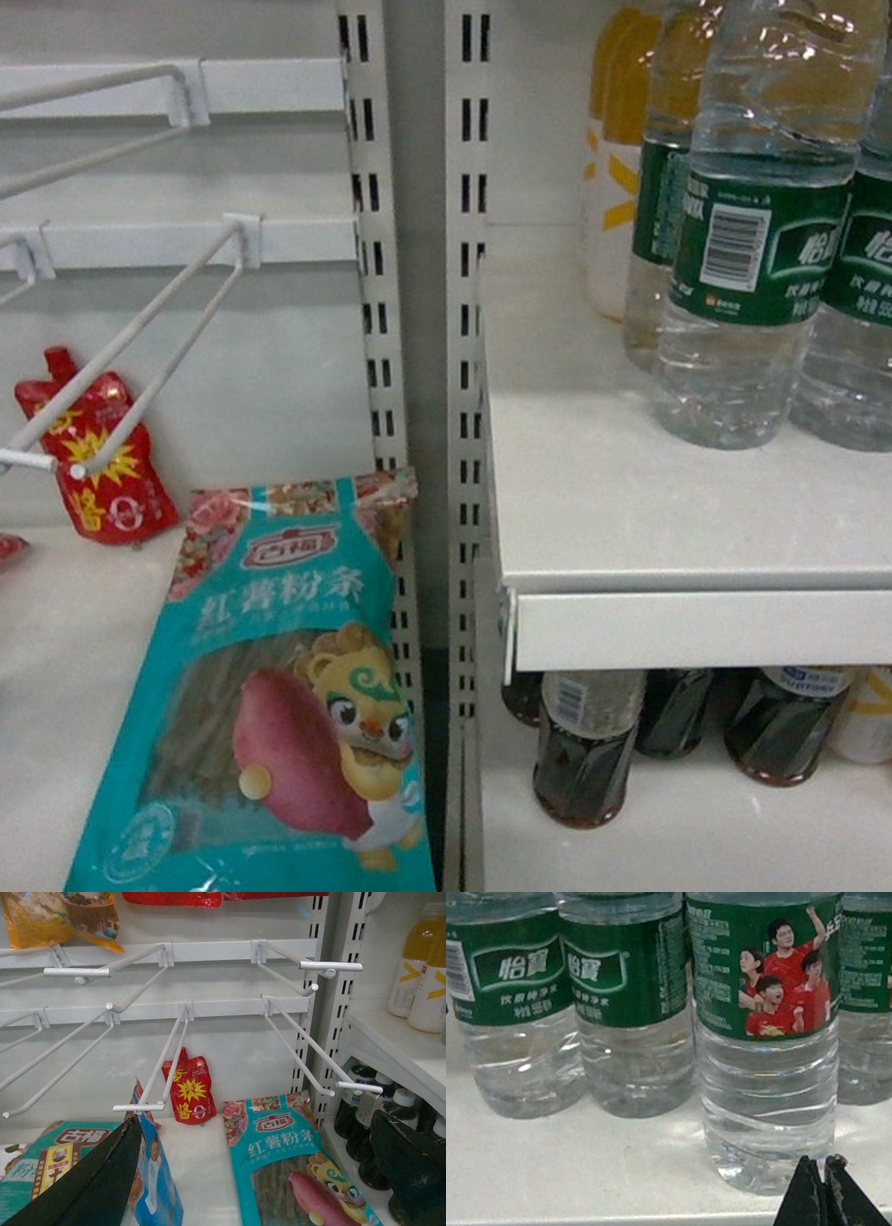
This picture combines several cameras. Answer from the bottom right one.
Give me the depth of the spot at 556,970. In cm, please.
31.3 centimeters
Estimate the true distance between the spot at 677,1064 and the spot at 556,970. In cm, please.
8.0 centimeters
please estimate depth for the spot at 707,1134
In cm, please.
28.7 centimeters
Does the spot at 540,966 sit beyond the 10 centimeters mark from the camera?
yes
